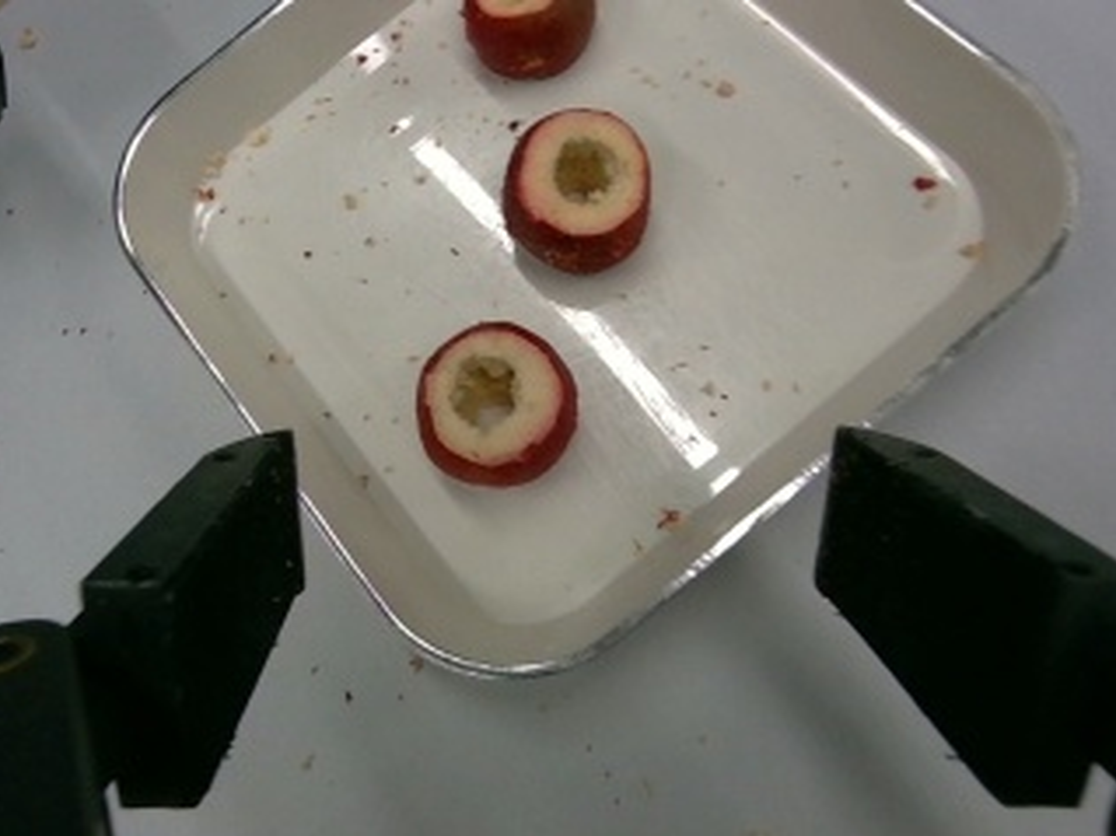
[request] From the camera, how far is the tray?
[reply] I'd say 15.5 centimetres.
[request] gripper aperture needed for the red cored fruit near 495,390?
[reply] I'd put it at 2.8 centimetres.
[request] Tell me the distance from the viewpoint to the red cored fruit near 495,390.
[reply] Its depth is about 14.1 centimetres.
